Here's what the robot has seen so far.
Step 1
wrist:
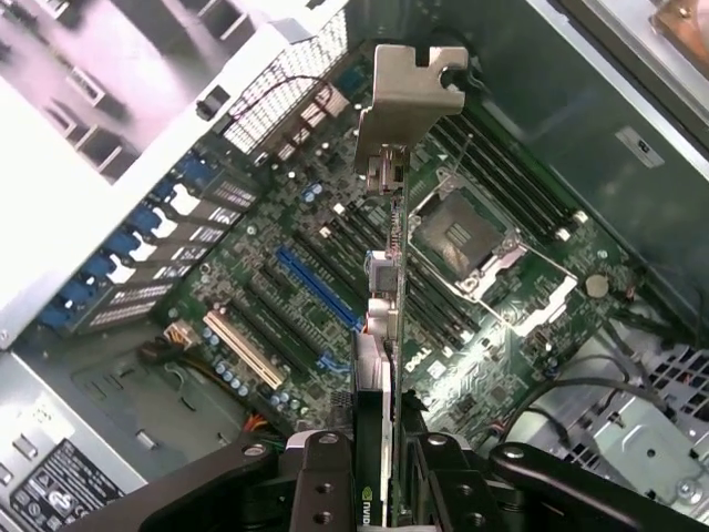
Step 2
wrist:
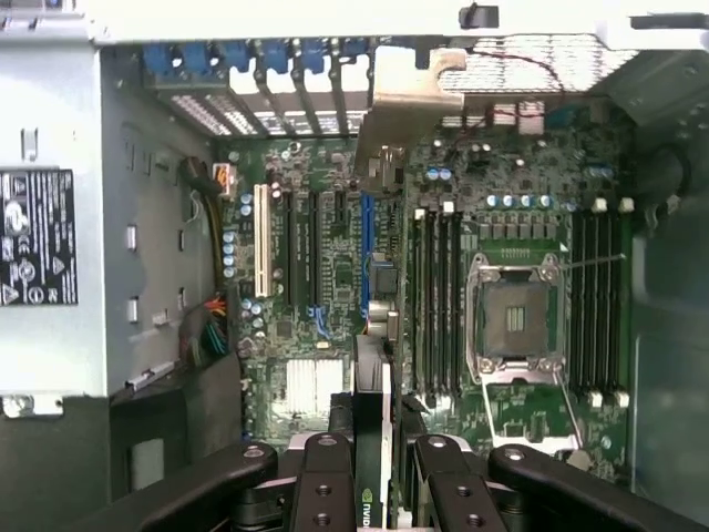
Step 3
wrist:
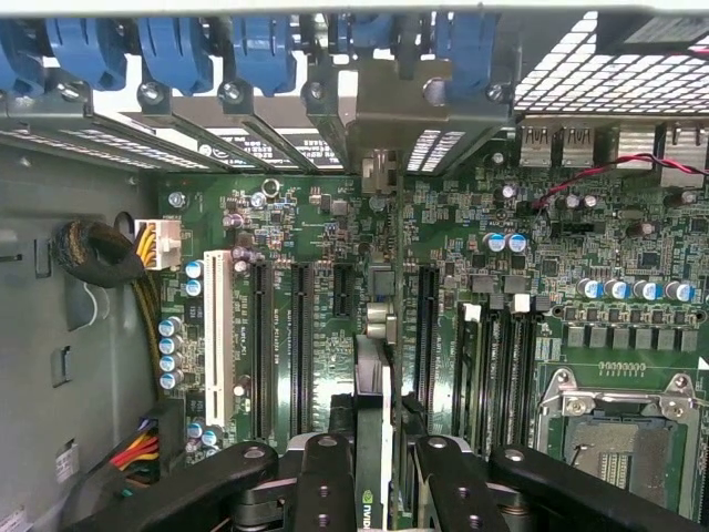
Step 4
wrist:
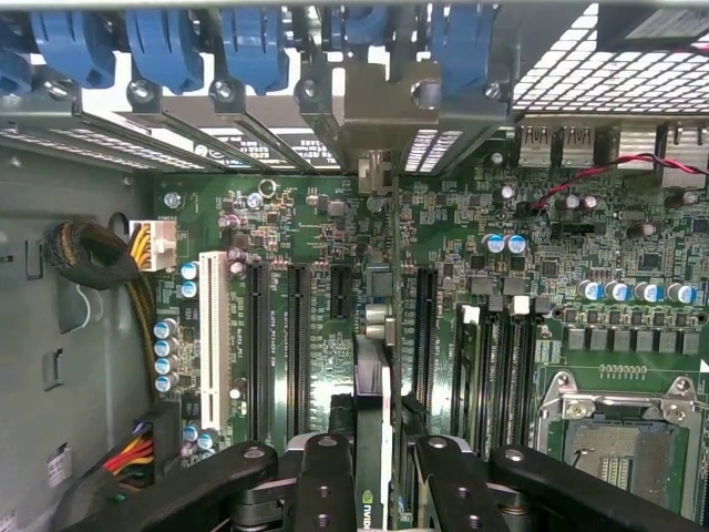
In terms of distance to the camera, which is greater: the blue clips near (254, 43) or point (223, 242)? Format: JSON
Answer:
{"estimate": "point (223, 242)"}
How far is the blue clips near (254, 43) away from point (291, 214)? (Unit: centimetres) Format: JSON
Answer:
{"estimate_cm": 12.8}
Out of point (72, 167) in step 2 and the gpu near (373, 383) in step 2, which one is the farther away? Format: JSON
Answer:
{"estimate": "point (72, 167) in step 2"}
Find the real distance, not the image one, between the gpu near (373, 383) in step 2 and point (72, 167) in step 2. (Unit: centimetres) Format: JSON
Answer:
{"estimate_cm": 17.5}
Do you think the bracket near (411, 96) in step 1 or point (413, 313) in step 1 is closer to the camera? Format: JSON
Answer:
{"estimate": "bracket near (411, 96) in step 1"}
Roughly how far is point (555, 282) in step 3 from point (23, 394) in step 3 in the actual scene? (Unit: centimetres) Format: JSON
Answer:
{"estimate_cm": 22.2}
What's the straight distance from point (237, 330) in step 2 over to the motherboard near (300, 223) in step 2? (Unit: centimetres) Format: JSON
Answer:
{"estimate_cm": 9.7}
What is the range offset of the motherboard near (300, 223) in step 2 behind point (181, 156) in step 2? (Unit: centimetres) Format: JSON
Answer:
{"estimate_cm": 5.7}
